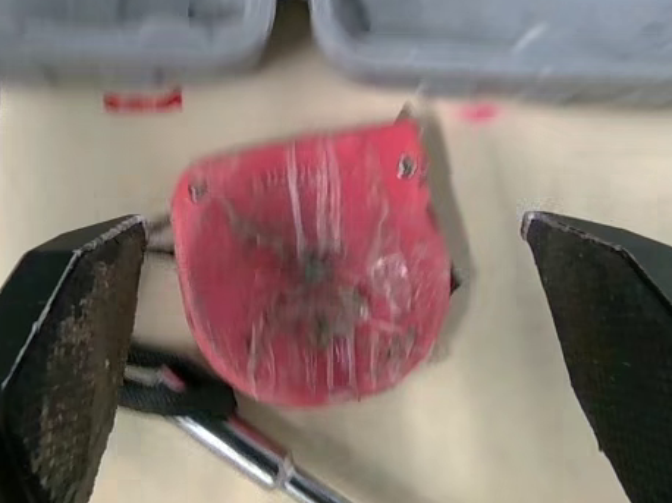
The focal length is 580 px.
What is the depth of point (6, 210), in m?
0.140
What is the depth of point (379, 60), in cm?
13.2
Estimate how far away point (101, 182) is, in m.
0.144
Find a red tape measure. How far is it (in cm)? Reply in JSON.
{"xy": [311, 263], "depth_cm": 12.5}
